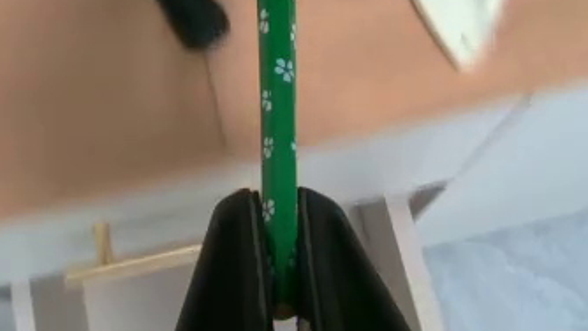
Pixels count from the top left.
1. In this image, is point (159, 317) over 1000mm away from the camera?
no
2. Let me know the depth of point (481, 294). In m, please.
Somewhere near 0.909m.
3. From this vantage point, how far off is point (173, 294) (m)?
That's 0.609m.
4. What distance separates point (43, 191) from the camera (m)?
Depth: 0.204m.
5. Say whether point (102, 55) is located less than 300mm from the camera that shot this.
yes
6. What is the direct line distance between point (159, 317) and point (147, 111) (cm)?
Close to 44.5cm.
